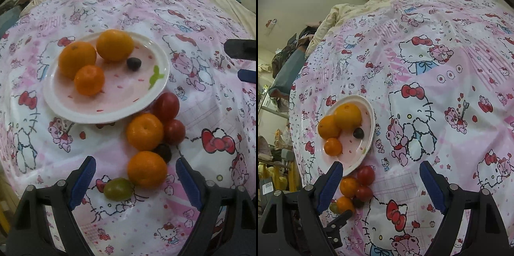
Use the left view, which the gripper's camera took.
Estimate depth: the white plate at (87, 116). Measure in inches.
5.5 inches
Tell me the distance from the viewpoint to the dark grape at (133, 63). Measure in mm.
170 millimetres
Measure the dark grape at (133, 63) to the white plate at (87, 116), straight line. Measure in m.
0.107 metres
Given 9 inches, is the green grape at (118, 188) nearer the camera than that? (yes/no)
yes
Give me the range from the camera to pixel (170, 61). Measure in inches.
7.0 inches
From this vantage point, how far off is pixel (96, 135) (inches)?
6.0 inches
